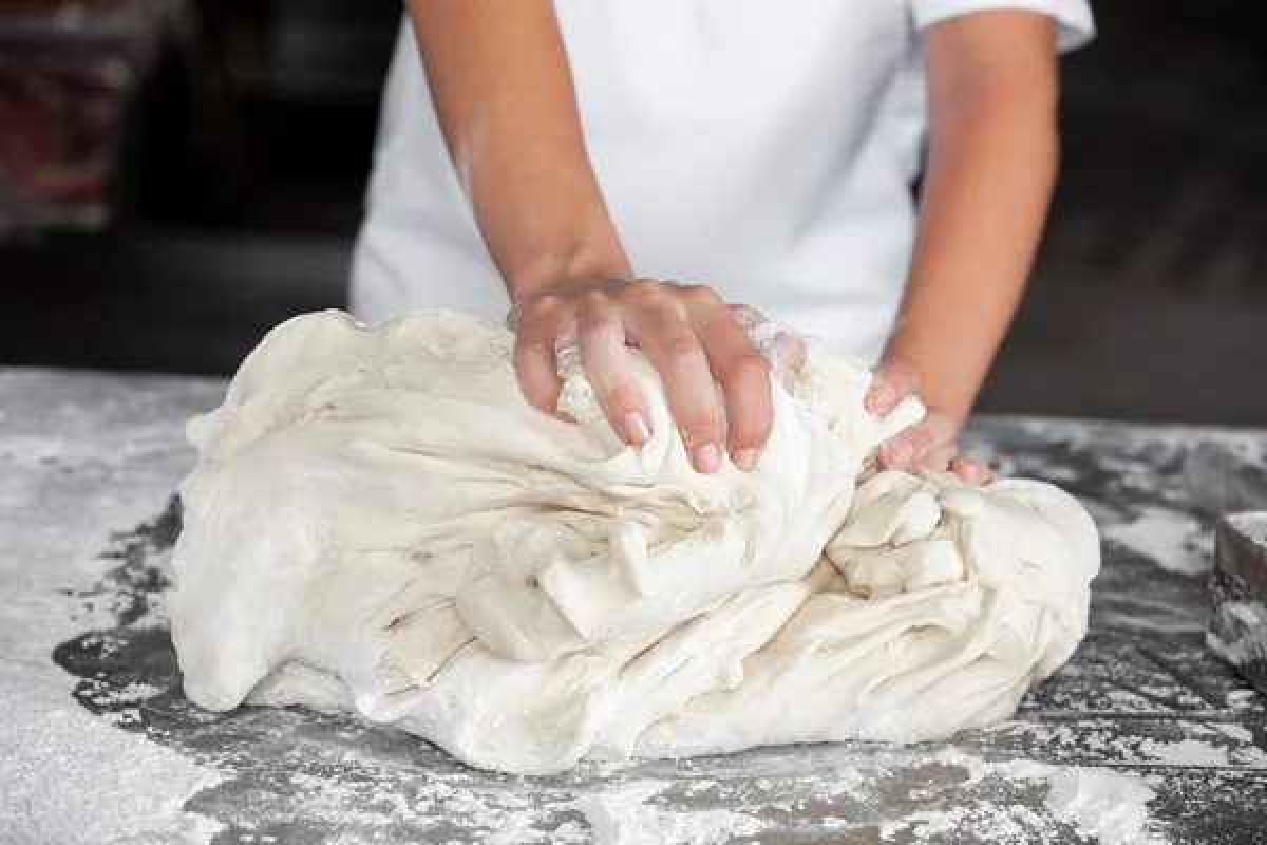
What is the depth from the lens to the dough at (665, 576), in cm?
107.1
